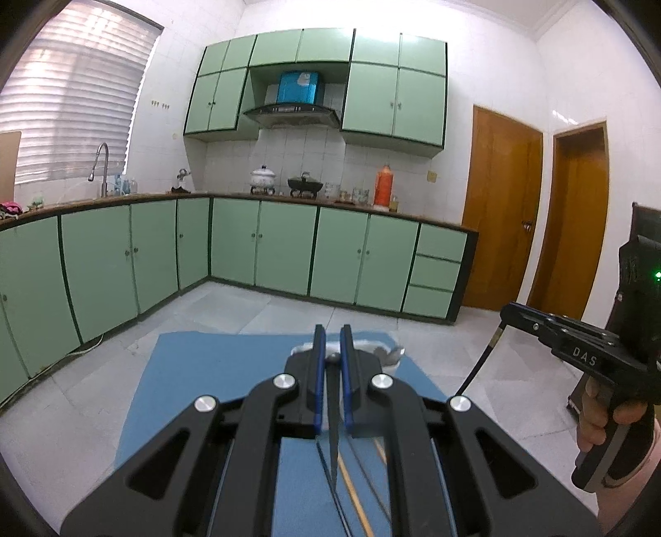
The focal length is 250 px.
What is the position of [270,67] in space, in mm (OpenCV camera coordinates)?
(-543, -1796, 1640)

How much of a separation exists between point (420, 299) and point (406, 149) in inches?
49.41

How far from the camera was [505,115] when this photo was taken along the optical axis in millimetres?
1742

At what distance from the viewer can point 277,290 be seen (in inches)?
80.46

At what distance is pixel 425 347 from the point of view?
60.83 inches

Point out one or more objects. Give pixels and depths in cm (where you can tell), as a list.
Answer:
- blue table (215,379): 40.0 cm
- white two-compartment utensil holder (386,355)
- dark chopstick (332,445)

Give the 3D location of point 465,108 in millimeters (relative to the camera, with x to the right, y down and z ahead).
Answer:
(1277, -1571, 1825)

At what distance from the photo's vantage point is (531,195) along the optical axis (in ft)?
6.303

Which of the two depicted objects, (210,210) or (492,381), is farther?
(210,210)

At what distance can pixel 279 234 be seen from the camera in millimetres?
1893

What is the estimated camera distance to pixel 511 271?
2.176 metres

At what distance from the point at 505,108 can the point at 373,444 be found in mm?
2919

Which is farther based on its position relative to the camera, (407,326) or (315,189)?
(315,189)

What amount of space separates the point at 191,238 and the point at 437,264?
1.872m

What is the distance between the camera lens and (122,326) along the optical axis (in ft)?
3.856

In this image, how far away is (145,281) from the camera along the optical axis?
130.2 cm

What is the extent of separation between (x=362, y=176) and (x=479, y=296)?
1.670 metres

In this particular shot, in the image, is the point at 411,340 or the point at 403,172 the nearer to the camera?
the point at 411,340
